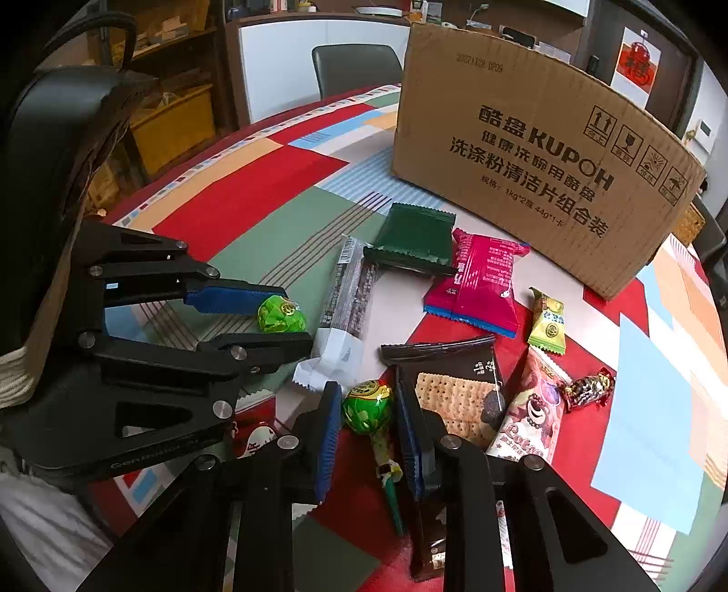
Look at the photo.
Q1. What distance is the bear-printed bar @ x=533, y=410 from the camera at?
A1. About 10.9 cm from the camera.

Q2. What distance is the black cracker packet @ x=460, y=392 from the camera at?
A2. About 12.4 cm from the camera.

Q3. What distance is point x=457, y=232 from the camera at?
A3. About 18.3 cm from the camera.

